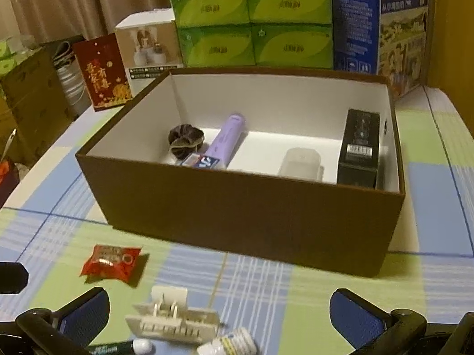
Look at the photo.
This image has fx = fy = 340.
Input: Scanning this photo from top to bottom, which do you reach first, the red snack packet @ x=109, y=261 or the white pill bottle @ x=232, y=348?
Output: The red snack packet
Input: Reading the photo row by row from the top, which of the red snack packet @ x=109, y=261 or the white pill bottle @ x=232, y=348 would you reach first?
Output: The red snack packet
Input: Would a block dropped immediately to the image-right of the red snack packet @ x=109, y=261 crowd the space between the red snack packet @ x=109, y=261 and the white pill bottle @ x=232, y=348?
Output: Yes
